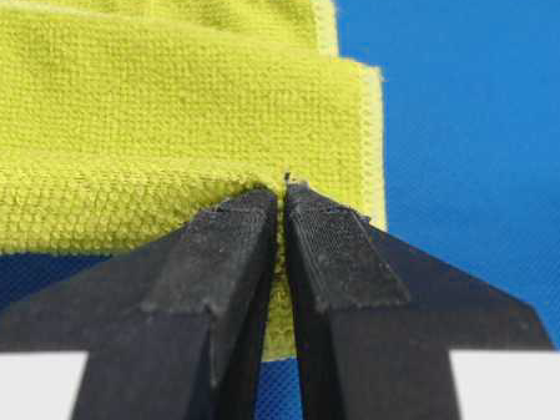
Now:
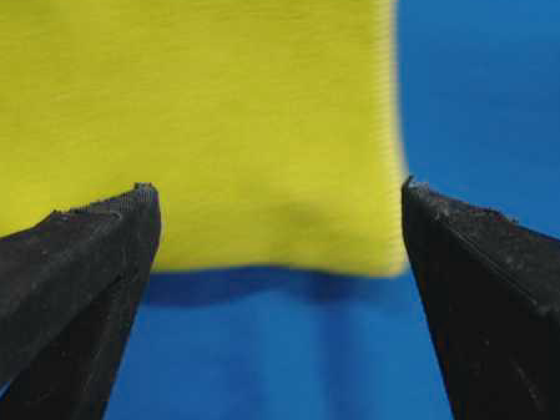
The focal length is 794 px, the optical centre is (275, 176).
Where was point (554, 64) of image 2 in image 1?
[546, 201]
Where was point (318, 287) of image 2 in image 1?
out of view
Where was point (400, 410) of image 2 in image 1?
out of view
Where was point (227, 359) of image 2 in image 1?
out of view
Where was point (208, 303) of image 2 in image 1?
out of view
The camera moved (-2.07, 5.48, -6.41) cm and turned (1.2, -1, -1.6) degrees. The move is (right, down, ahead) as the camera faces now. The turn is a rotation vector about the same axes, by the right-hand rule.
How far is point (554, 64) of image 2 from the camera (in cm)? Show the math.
Match in image 1: (546, 201)
Lens distortion: small
With the camera's turn undone = (546, 201) rotated by (-1.2, 1, 1.6) degrees = (561, 226)
Shift in y = 226 - 64 = 162 px
Pixels from centre = 226 - 176 = 50 px
Depth = (focal length · move down - pixels from centre · move ahead) / shift = (794 · 5.48 - 50 · (-6.41)) / 162 = (4351.12 - (-320.5)) / 162 = 4671.62 / 162 = 28.8 cm
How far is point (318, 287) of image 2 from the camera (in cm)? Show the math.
Match in image 1: out of view, so can't triangulate
Estimated depth ≈ 24.9 cm
